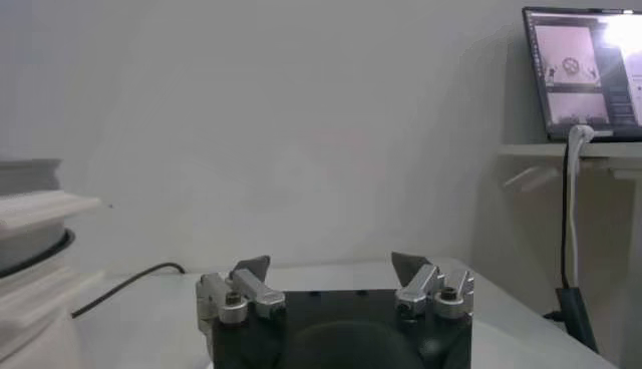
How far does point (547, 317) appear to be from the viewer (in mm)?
442

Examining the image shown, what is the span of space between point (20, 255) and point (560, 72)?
748 millimetres

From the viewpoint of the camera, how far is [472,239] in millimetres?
660

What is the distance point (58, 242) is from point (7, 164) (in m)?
0.071

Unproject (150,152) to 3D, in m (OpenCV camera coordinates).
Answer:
(-0.300, -0.065, 0.572)

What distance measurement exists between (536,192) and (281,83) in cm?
48.7

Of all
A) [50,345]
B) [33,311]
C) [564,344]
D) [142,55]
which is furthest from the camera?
[142,55]

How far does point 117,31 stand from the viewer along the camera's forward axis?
0.535m

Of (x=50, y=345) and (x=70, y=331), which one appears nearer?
(x=50, y=345)

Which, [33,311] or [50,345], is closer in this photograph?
[33,311]

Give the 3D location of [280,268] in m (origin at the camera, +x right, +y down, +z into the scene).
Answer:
(-0.081, 0.146, 0.623)

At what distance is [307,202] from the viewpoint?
2.016 feet

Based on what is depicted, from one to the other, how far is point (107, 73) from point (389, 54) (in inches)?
19.03

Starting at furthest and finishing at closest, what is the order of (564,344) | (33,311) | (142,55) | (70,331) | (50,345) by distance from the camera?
1. (142,55)
2. (564,344)
3. (70,331)
4. (50,345)
5. (33,311)

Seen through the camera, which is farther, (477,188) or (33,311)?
(477,188)

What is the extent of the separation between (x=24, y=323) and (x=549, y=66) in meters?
0.732

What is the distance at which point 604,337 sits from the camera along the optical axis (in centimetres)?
61.4

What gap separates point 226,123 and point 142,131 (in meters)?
0.142

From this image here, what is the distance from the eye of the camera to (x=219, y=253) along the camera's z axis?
61.1 centimetres

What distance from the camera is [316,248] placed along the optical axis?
629mm

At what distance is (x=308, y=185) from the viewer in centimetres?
61.0

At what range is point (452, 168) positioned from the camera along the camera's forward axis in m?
0.636

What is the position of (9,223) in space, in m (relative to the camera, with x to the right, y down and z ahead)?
(-0.174, 0.018, 0.181)
